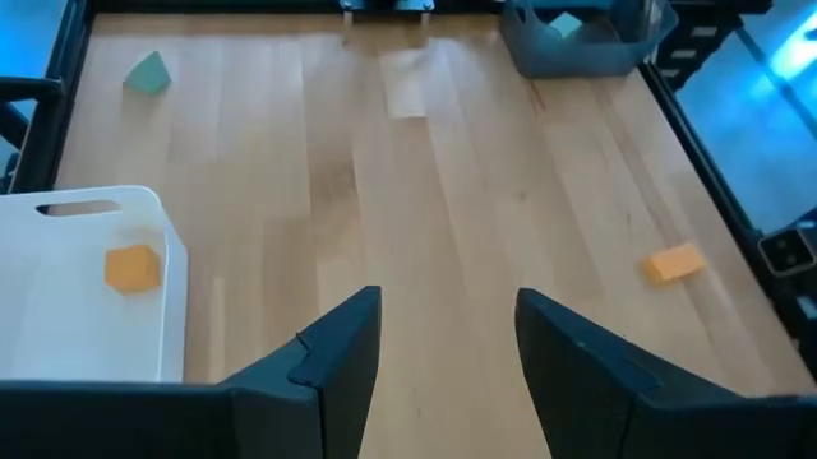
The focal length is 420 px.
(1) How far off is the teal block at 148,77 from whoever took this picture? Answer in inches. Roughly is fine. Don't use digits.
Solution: eighteen inches
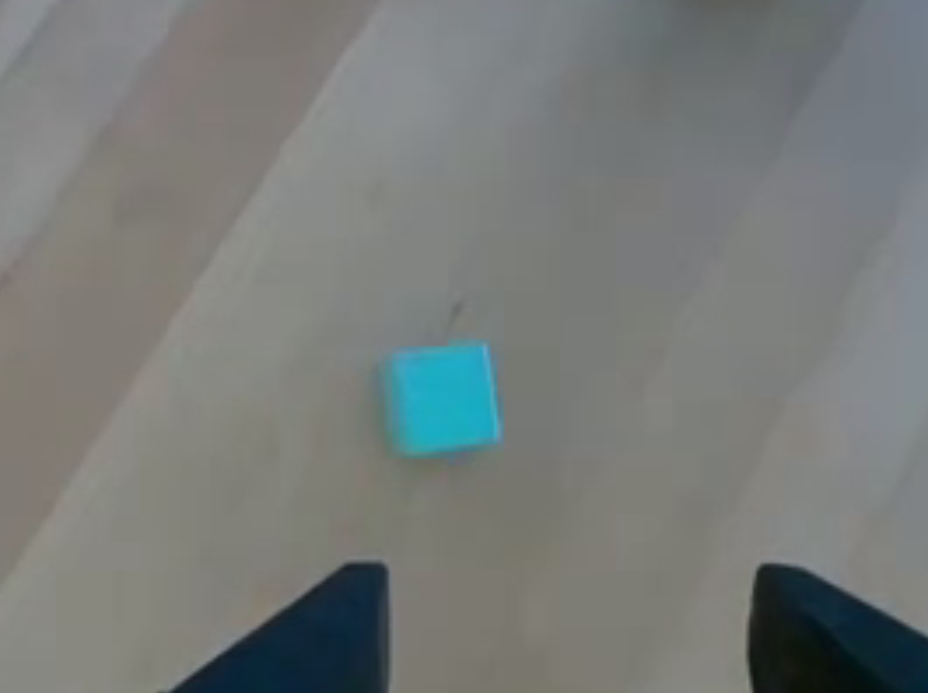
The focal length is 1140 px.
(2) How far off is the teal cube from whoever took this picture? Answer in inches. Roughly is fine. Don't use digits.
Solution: fourteen inches
